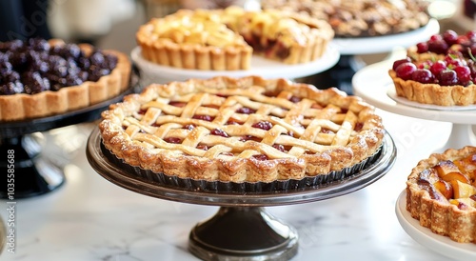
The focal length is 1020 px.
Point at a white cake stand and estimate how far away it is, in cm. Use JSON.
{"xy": [254, 70], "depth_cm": 124.3}
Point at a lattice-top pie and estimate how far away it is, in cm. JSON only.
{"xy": [242, 130], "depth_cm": 98.6}
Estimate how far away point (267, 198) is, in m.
0.887
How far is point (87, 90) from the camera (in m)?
1.130
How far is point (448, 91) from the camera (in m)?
1.027
